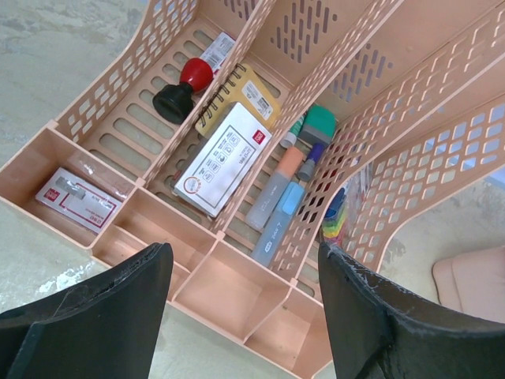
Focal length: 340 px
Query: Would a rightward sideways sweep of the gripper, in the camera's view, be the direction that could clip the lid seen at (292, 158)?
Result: yes
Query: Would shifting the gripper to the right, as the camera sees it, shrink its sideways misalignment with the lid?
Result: yes
